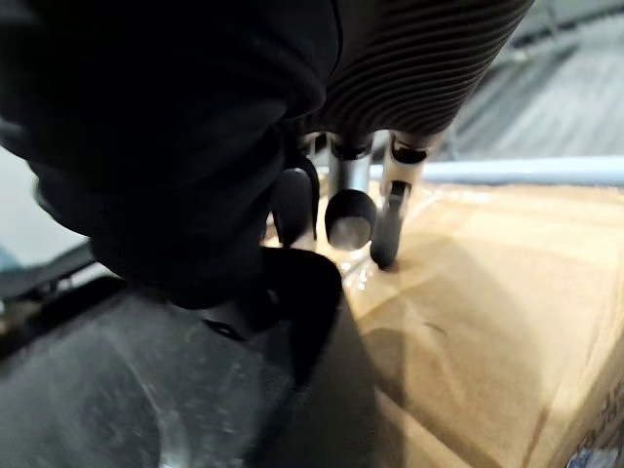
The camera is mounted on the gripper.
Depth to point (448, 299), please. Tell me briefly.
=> Maybe 13.7 cm.
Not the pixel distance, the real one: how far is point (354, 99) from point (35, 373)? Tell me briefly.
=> About 17.6 cm apart.
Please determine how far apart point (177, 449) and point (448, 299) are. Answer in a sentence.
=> My estimate is 12.3 cm.
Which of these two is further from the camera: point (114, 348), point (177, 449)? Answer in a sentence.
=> The farther one is point (114, 348).
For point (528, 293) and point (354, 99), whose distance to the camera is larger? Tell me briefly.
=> Point (528, 293).
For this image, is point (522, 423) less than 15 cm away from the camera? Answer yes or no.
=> Yes.
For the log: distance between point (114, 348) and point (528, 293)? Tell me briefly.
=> Around 18.8 cm.
